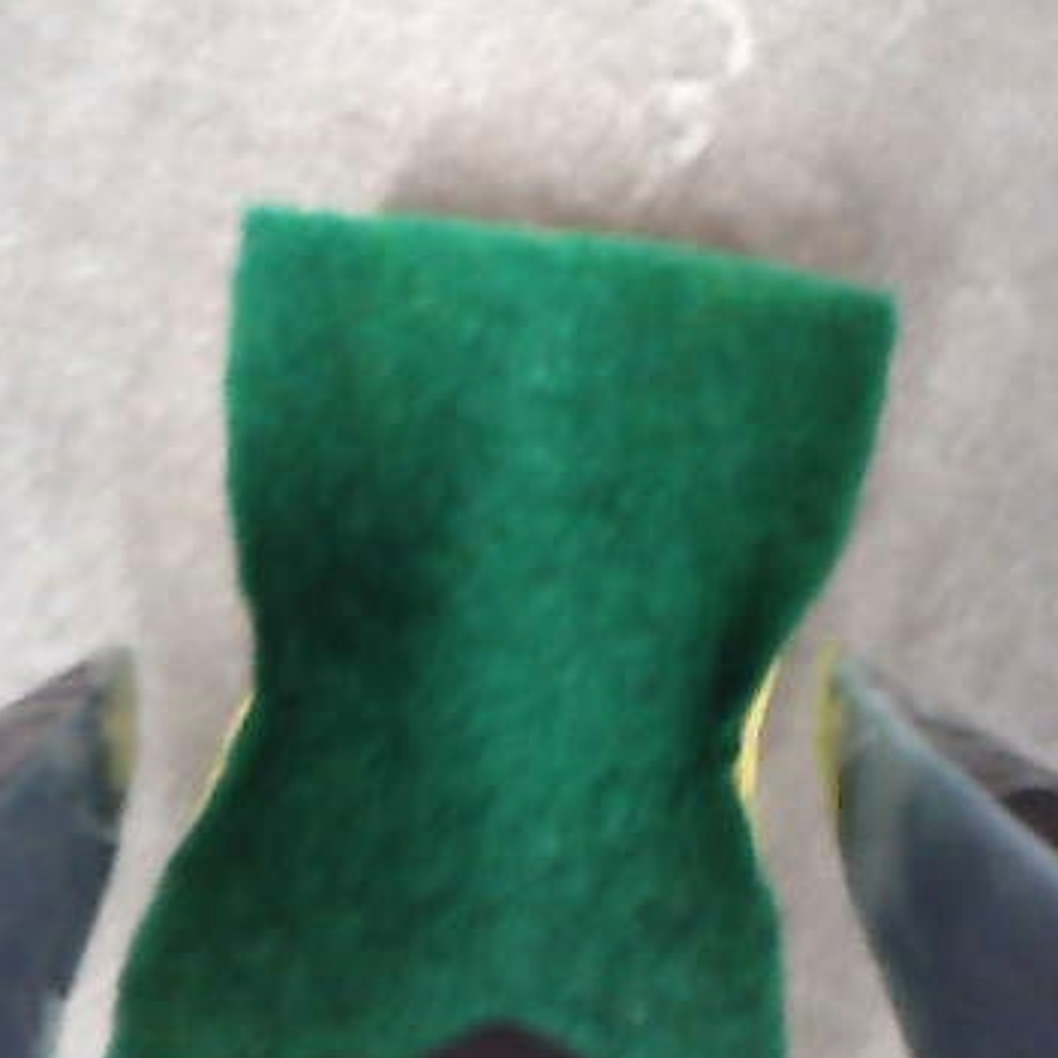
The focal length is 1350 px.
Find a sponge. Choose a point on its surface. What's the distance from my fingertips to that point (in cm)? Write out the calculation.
Where the fingertips would meet: at (479, 681), depth ≈ 13.4 cm
Sponge: at (548, 470), depth ≈ 13.0 cm
Ahead = object depth - fingertip depth = 13.0 - 13.4 = -0.4 cm
Right of the fingertips ≈ 0.7 cm
Down from the fingertips ≈ -2.1 cm
Straight-line distance = √(ahead² + right² + down²) = √((-0.4)² + 0.7² + (-2.1)²) = 2.2 cm
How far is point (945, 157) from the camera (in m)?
0.168
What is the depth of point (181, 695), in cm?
16.5
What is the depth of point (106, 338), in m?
0.171
